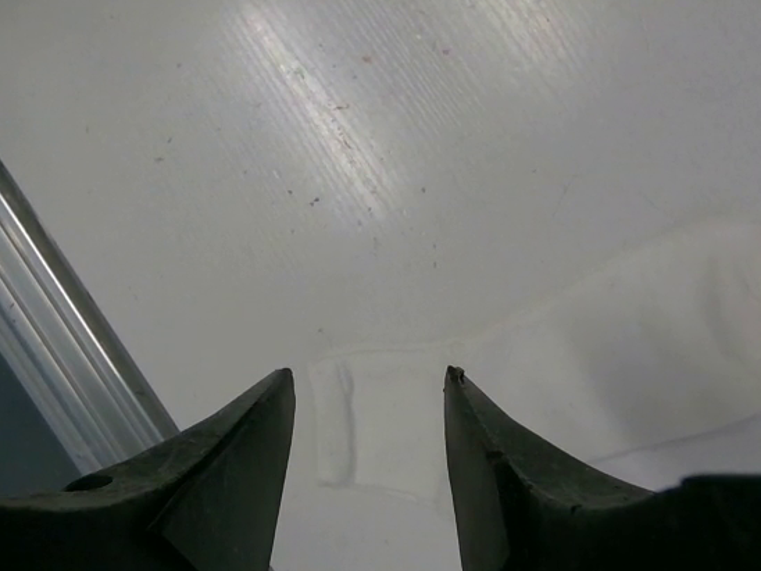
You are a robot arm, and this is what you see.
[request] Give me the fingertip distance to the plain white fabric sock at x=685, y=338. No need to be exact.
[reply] Something like 18 cm.
